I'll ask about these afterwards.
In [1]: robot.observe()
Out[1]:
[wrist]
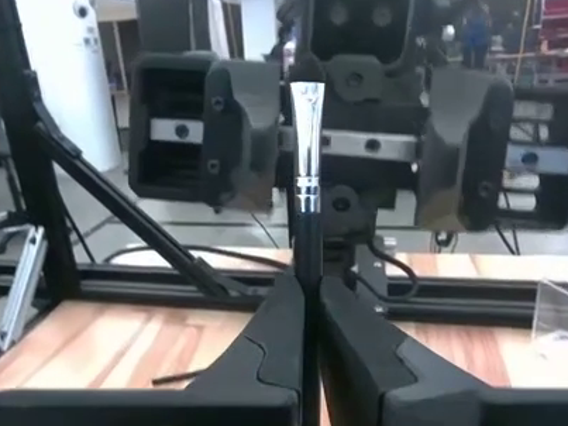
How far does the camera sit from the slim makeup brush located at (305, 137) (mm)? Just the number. 100
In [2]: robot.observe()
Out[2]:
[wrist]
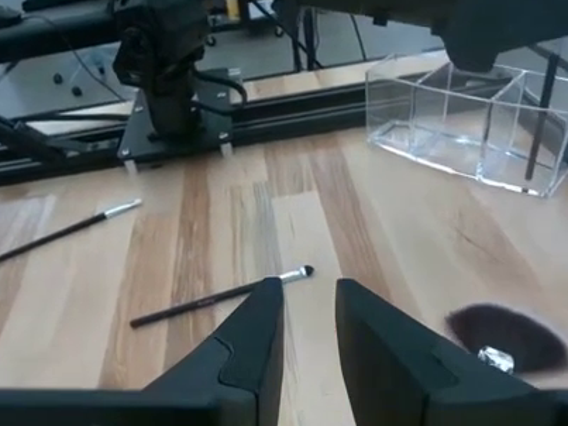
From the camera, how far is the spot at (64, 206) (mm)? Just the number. 455
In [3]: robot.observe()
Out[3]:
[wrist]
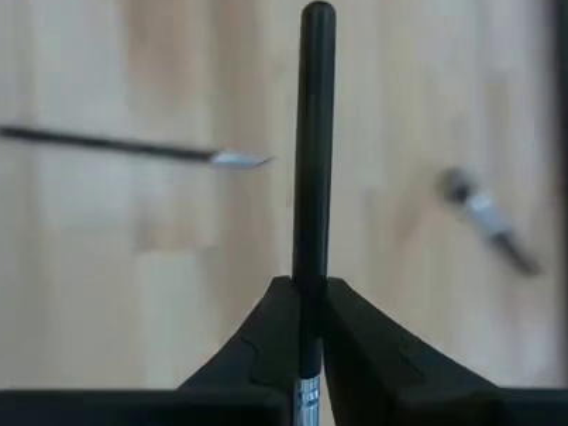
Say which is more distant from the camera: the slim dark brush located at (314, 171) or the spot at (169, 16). spot at (169, 16)
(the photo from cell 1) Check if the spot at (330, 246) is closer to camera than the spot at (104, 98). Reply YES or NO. YES
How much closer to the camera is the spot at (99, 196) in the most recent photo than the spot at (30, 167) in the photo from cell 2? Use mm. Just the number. 275
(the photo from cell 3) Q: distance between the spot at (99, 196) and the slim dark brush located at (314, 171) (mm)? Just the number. 154
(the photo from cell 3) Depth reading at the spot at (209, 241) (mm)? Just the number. 249
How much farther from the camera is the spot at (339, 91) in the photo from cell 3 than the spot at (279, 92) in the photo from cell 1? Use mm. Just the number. 128
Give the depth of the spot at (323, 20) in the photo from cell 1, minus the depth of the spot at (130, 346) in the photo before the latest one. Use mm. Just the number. -115
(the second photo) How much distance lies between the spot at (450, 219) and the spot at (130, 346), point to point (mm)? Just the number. 267
